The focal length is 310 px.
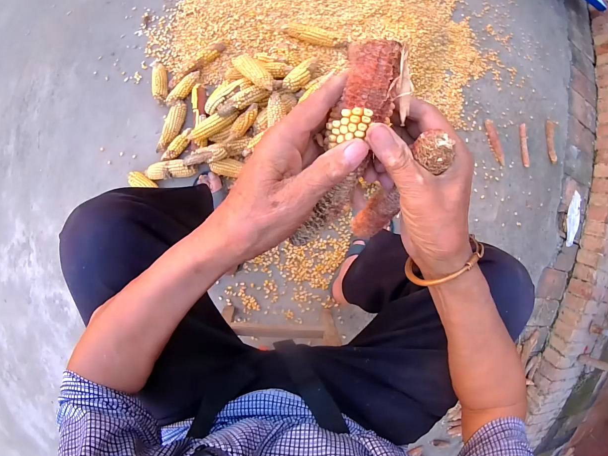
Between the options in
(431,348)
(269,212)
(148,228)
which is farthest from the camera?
(431,348)

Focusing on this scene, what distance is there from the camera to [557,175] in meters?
0.747

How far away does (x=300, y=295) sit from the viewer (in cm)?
76.3

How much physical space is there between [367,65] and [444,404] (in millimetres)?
418

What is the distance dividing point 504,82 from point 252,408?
1.003 meters

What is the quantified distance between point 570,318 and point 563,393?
1.209ft

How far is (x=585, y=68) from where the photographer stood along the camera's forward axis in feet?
2.239

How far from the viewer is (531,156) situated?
2.378 feet

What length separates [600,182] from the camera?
712 millimetres

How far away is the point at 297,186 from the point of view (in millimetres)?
186

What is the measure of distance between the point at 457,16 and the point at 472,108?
0.310 meters

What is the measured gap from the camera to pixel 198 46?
636 mm

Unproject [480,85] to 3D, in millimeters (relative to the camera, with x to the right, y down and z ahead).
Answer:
(487, -413, 698)

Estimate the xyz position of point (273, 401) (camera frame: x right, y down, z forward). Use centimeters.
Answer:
(-4.2, 20.8, 32.8)

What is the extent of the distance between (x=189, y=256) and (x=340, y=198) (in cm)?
11.5

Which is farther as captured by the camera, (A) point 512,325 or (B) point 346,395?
(B) point 346,395

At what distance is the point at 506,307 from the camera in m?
0.278

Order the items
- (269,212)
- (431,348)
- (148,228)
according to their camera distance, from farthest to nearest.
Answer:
(431,348) → (148,228) → (269,212)

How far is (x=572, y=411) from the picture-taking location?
0.801 meters

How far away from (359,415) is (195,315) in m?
0.258

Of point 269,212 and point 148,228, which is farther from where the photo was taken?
point 148,228

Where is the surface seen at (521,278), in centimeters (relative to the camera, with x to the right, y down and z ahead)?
(24.6, 5.6, 28.2)
